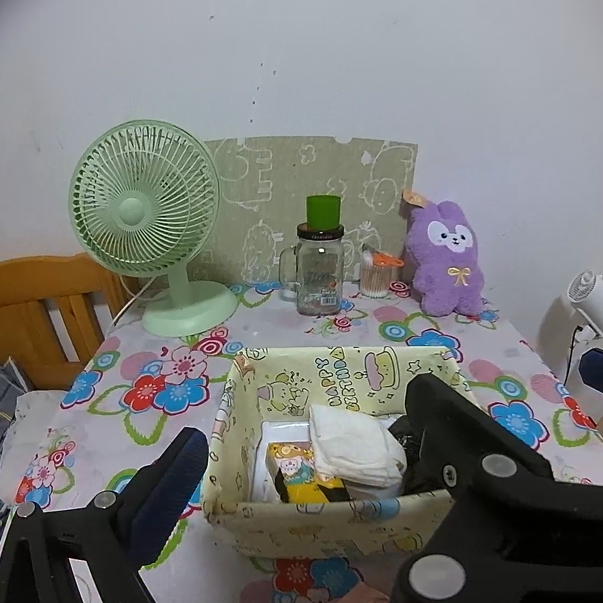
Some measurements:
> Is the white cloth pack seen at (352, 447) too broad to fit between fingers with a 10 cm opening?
Nope.
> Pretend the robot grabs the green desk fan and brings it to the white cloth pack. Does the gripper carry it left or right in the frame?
right
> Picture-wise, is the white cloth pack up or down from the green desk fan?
down
